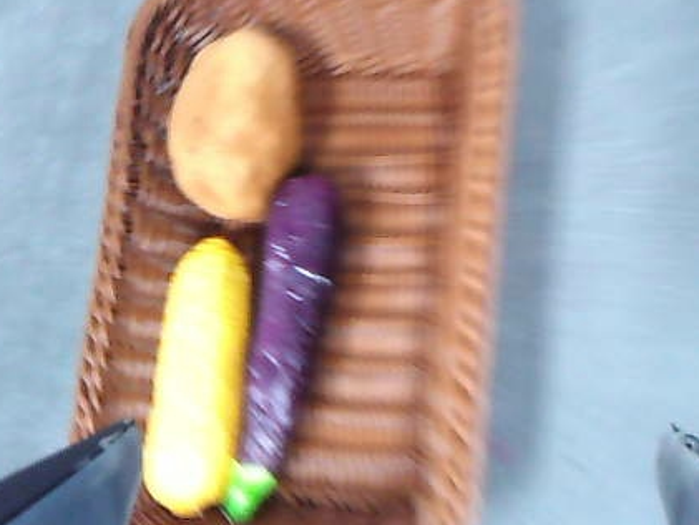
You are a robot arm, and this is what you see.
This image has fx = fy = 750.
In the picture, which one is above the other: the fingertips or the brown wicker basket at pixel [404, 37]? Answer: The brown wicker basket at pixel [404, 37].
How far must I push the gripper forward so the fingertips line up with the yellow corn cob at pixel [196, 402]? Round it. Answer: 8 inches.
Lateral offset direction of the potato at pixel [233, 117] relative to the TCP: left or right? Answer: Left.
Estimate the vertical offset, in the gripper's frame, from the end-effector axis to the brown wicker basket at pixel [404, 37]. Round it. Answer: 2 inches up.
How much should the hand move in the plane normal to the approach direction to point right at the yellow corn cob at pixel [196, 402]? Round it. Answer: 4 inches left, then 4 inches down.
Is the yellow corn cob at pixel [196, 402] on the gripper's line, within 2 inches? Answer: No.
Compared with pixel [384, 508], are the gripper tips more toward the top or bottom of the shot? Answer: Top.
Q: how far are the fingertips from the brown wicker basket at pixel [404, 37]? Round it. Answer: 11 inches.
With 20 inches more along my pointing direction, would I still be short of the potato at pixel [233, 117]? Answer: No.
